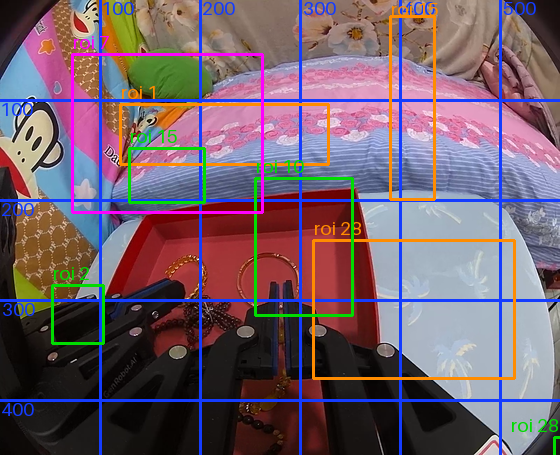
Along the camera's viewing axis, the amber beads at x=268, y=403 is 12.0 cm out.
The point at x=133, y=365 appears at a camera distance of 6.4 cm.
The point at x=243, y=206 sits 20.4 cm from the camera.
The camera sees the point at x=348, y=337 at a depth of 14.4 cm.
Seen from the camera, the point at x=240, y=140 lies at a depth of 32.4 cm.
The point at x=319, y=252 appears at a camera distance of 19.9 cm.
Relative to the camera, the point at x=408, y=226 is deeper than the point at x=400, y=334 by 5.8 cm.
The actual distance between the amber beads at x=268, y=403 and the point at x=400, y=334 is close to 11.0 cm.
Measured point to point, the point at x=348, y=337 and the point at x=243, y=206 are 14.7 cm apart.
